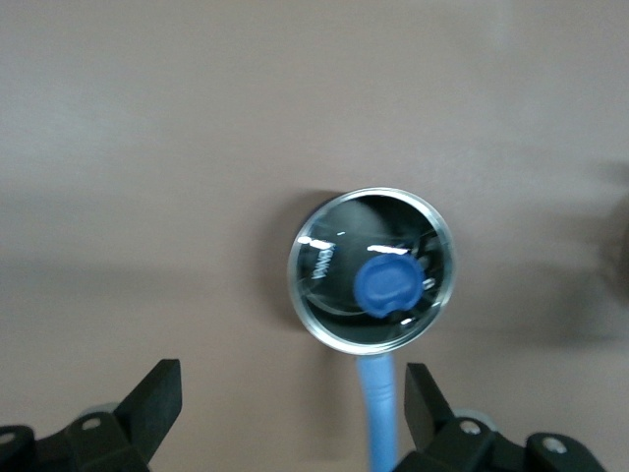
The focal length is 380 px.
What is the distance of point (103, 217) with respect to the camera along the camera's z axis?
0.42 meters

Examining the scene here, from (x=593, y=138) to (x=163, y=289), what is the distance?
57.6 centimetres

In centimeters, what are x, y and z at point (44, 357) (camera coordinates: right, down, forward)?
(-30.8, 13.2, 42.6)

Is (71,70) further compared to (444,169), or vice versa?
(444,169)

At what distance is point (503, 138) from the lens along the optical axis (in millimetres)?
477

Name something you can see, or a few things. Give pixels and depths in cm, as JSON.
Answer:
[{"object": "blue knob", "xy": [386, 287], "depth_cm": 33.5}]

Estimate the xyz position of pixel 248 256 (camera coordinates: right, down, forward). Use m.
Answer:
(-0.081, 0.019, 0.447)

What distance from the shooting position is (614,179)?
0.51 meters

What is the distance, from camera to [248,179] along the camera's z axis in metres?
0.43

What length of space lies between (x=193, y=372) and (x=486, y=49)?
526 mm

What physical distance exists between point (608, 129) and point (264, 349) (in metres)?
0.53

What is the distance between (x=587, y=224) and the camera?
51.3 centimetres

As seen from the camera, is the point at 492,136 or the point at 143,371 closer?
the point at 143,371

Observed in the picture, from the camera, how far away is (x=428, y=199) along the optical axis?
47.2 centimetres

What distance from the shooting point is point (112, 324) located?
0.43 meters

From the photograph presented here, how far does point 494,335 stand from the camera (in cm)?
51.3

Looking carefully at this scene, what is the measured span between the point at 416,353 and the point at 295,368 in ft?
0.52

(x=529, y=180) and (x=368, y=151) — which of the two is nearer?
(x=368, y=151)
